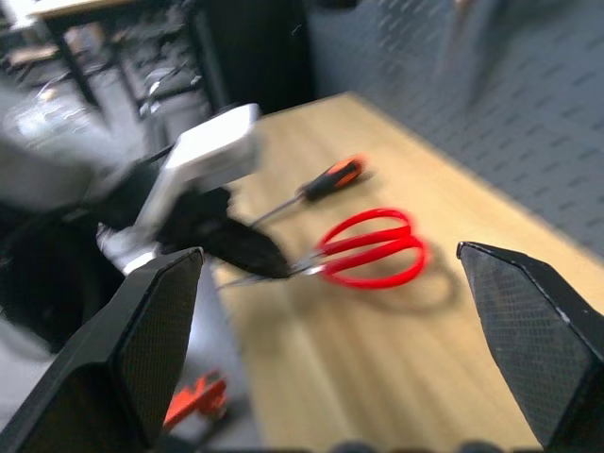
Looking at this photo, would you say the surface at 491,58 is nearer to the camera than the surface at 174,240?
no
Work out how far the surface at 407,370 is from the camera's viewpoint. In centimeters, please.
25.1 centimetres from the camera.
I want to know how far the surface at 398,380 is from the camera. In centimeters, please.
I'd say 24.7 centimetres.
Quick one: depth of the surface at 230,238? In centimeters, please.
26.8 centimetres, roughly.
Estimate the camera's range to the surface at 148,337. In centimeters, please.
About 7.1 centimetres from the camera.
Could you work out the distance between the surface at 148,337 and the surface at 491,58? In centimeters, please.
Just about 36.9 centimetres.
